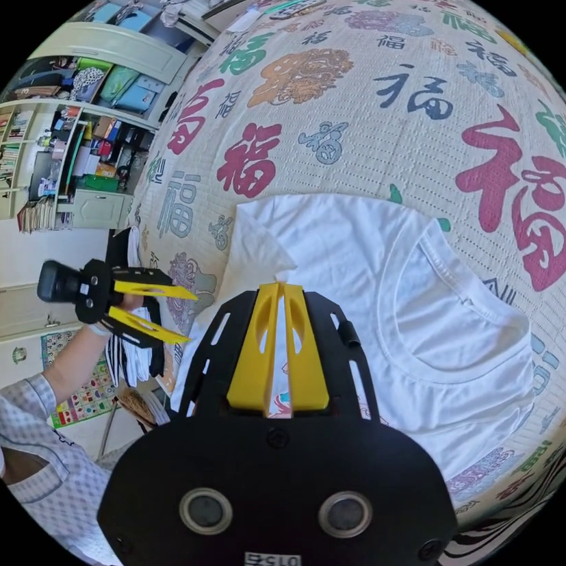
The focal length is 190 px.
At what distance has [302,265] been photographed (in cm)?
24.1

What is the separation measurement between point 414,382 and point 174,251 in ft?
1.650

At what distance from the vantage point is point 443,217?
159 mm

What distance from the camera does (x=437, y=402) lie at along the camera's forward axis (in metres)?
0.162

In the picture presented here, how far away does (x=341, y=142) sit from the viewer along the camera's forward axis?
8.13 inches

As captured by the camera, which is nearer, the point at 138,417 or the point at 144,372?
the point at 144,372

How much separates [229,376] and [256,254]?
22.6 centimetres

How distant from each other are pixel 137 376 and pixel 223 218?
576 millimetres

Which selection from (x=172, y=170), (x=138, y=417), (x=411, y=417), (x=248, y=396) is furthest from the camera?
(x=138, y=417)

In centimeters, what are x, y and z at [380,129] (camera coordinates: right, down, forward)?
(12.3, -19.5, 17.9)

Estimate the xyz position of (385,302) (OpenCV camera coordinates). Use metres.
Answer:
(0.112, 0.021, 0.192)

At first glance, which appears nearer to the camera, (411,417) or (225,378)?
(225,378)

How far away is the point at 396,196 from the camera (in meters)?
0.183

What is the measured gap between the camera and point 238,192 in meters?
0.297

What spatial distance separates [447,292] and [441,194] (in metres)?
0.107

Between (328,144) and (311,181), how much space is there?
0.059 meters

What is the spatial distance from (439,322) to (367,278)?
96mm

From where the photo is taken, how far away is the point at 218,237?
327mm

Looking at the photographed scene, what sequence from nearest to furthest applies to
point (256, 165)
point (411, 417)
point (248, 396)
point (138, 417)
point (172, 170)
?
1. point (248, 396)
2. point (411, 417)
3. point (256, 165)
4. point (172, 170)
5. point (138, 417)

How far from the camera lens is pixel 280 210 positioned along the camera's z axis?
0.258m

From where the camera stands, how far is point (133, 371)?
1.484 ft

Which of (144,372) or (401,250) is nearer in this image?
(401,250)

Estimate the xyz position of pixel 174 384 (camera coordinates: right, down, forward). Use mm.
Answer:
(-337, 312, 484)
